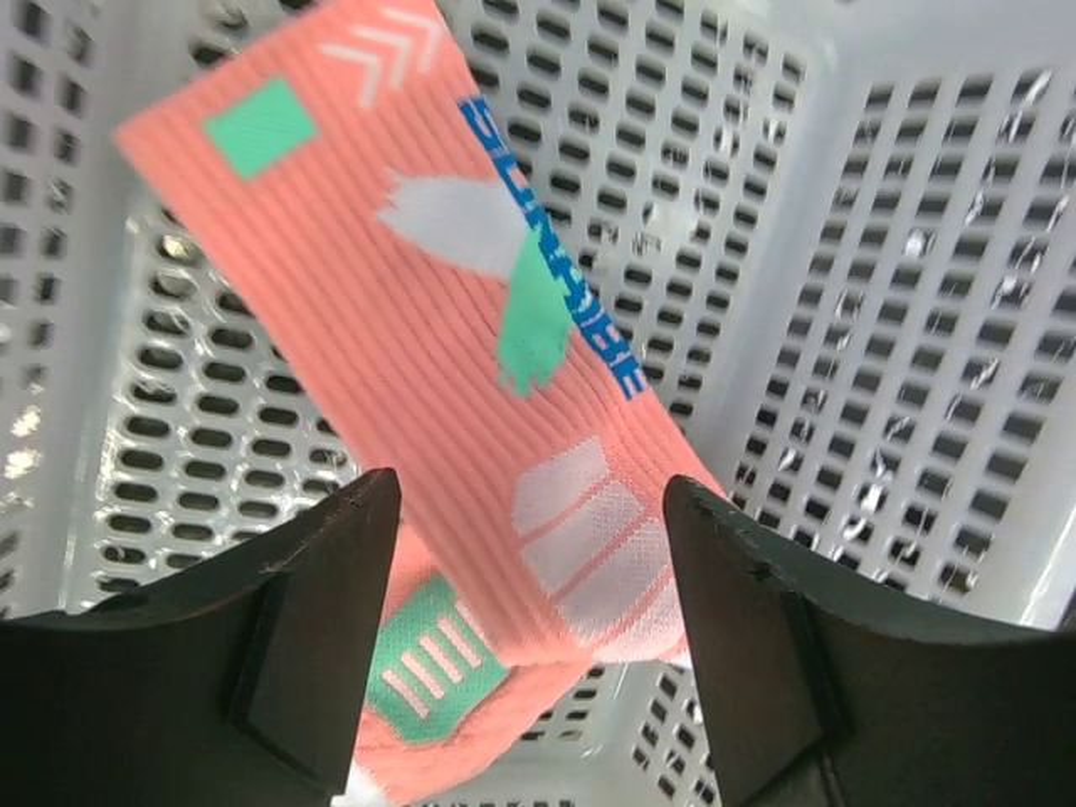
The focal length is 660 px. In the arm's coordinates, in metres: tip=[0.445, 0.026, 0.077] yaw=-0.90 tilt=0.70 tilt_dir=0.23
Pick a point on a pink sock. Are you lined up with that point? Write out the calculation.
Pink sock: at (327, 167)
Going straight down, the gripper lands at: (497, 456)
Offset right in the image ≈ -0.038 m
Offset up in the image ≈ 0.073 m
Image right, in the arm's axes = (cos(yaw), sin(yaw)) = (cos(-0.90), sin(-0.90)) = (0.622, -0.783)
Image up, in the arm's axes = (-sin(yaw), cos(yaw)) = (0.783, 0.622)
Move = offset right × image right + offset up × image up = -0.038 × (0.622, -0.783) + 0.073 × (0.783, 0.622) = (0.034, 0.075) m
New position = tip + move = (0.445, 0.026) + (0.034, 0.075) = (0.479, 0.101) m
Length of the move = √(0.034² + 0.075²) = 0.082 m
Lined up (within 0.02 m)? 0.082 ≥ 0.02, so no
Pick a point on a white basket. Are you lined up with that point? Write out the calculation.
White basket: at (809, 194)
Going straight down, the gripper lands at: (497, 456)
Offset right in the image ≈ 0.112 m
Offset up in the image ≈ 0.072 m
Image right, in the arm's axes = (cos(yaw), sin(yaw)) = (cos(-0.90), sin(-0.90)) = (0.622, -0.783)
Image up, in the arm's axes = (-sin(yaw), cos(yaw)) = (0.783, 0.622)
Move = offset right × image right + offset up × image up = 0.112 × (0.622, -0.783) + 0.072 × (0.783, 0.622) = (0.126, -0.043) m
New position = tip + move = (0.445, 0.026) + (0.126, -0.043) = (0.571, -0.017) m
Length of the move = √(0.126² + (-0.043)²) = 0.133 m
Lined up (within 0.02 m)? 0.133 ≥ 0.02, so no
